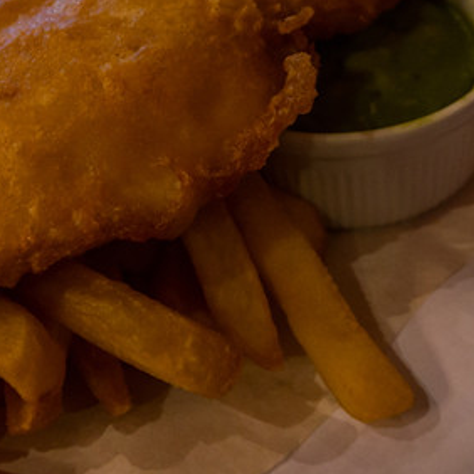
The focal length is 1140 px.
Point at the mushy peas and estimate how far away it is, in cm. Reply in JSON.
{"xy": [395, 68], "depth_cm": 31.7}
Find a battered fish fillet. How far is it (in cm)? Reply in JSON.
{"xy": [86, 96], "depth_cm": 26.2}
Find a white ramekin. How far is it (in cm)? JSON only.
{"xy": [410, 145], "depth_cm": 29.4}
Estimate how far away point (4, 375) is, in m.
0.252
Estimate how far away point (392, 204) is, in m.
0.311
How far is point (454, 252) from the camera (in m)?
0.309
